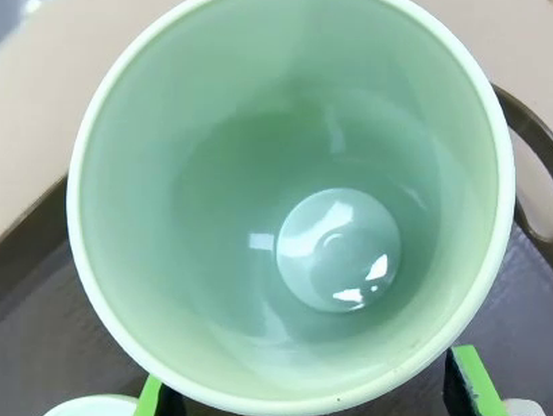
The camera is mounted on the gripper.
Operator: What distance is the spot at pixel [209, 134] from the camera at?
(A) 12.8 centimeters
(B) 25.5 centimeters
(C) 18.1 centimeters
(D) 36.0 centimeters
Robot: A
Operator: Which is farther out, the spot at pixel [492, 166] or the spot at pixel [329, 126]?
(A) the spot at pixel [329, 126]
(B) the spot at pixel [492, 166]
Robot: A
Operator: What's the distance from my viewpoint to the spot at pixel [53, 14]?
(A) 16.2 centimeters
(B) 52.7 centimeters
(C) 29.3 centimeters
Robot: C
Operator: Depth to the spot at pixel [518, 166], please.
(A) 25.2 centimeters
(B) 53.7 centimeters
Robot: A
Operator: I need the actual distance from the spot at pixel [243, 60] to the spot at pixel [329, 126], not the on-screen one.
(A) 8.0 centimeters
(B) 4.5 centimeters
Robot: B
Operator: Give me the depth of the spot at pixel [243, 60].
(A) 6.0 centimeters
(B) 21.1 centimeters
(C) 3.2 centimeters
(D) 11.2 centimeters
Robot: D
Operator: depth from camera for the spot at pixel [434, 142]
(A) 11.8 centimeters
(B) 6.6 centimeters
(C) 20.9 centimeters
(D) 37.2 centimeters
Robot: A
